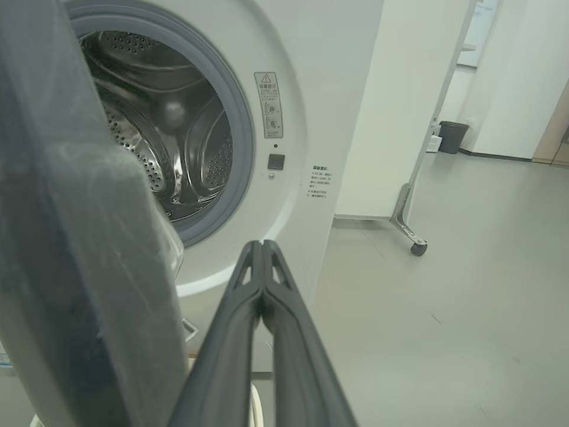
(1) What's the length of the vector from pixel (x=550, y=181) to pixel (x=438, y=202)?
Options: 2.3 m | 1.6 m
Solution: 1.6 m
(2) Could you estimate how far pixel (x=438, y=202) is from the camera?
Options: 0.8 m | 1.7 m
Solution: 1.7 m
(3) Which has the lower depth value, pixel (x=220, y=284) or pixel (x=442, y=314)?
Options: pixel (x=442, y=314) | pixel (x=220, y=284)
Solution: pixel (x=220, y=284)
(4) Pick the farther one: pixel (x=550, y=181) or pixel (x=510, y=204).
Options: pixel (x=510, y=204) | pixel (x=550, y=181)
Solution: pixel (x=550, y=181)
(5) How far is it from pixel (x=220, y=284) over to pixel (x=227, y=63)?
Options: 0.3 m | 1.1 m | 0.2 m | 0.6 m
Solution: 0.3 m
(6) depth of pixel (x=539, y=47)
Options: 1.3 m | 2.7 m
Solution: 2.7 m
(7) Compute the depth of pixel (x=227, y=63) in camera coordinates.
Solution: 0.3 m
